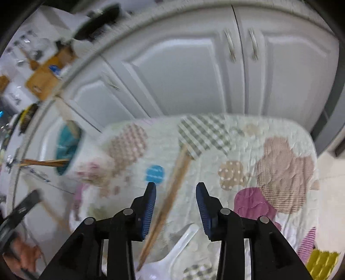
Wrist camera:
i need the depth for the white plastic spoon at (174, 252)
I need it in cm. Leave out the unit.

16.4

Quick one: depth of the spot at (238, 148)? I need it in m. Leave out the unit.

0.205

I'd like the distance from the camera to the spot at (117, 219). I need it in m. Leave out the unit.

0.069

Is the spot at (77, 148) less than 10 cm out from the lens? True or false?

False

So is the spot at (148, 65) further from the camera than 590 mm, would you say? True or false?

False

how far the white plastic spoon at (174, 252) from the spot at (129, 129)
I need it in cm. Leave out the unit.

30.1

